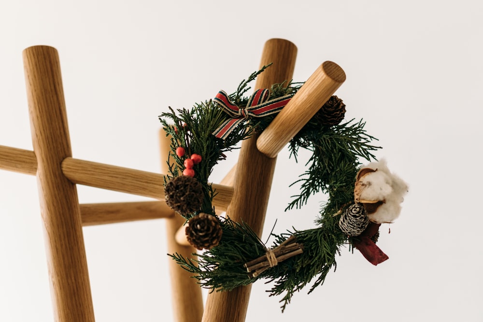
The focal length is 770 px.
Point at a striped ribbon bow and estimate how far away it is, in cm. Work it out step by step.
Position in the image: (247, 112)
Edges: (212, 133), (291, 95)
Size in the image = sqrt((291 - 212)^2 + (133 - 95)^2) = 88 px
Physical size: about 10.2 cm
Depth = focal length * physical size / size in the image = 770 * 10.2 / 88 = 89.2 cm
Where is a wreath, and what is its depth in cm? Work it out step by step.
Position in the image: (321, 175)
Edges: (169, 167), (395, 217)
Size in the image = sqrt((395 - 169)^2 + (217 - 167)^2) = 231 px
Physical size: about 26.5 cm
Depth = focal length * physical size / size in the image = 770 * 26.5 / 231 = 88.3 cm
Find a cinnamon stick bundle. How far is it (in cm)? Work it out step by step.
Position in the image: (274, 257)
Edges: (247, 271), (301, 244)
Size in the image = sqrt((301 - 247)^2 + (271 - 244)^2) = 60 px
Physical size: about 6.8 cm
Depth = focal length * physical size / size in the image = 770 * 6.8 / 60 = 87.3 cm
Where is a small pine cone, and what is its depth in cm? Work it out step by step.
Position in the image: (184, 194)
Edges: (166, 184), (201, 204)
Size in the image = sqrt((201 - 166)^2 + (204 - 184)^2) = 40 px
Physical size: about 4.3 cm
Depth = focal length * physical size / size in the image = 770 * 4.3 / 40 = 82.8 cm
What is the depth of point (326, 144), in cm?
92.6
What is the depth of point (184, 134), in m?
0.895
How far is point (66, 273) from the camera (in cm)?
97.9
